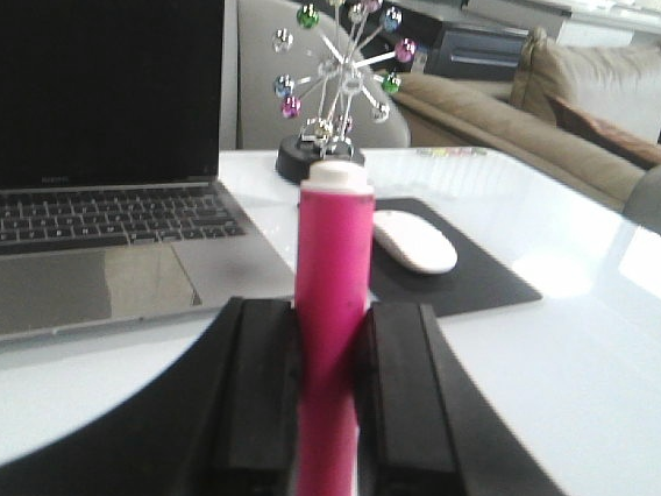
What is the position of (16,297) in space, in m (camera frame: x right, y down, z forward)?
(-0.205, 0.032, 0.378)

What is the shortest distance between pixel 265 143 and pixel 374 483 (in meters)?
0.858

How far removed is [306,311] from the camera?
0.108 m

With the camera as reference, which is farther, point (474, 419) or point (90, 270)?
point (90, 270)

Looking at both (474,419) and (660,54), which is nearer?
(474,419)

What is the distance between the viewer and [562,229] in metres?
0.680

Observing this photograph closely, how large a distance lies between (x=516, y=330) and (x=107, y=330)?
0.314 meters

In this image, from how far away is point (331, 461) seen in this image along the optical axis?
11.6cm

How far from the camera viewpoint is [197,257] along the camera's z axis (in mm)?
459

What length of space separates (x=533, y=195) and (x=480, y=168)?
0.090 m

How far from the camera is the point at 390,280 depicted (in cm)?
50.0

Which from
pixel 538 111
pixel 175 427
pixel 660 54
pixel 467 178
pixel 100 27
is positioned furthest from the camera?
pixel 660 54

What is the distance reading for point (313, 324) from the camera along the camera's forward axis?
4.26 inches

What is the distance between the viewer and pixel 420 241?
52.7 centimetres

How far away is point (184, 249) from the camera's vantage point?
46.5 cm

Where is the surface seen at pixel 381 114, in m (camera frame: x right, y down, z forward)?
(0.060, -0.157, 0.666)

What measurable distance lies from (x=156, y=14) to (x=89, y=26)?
59mm

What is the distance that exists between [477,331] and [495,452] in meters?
0.402

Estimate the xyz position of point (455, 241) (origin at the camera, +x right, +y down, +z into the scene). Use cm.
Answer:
(13.0, -0.7, 59.3)

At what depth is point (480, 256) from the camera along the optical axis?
1.884ft

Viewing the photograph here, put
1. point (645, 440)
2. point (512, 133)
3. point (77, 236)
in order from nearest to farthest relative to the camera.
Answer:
1. point (645, 440)
2. point (77, 236)
3. point (512, 133)

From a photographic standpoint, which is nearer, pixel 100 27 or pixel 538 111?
pixel 100 27

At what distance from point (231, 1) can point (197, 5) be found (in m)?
0.367
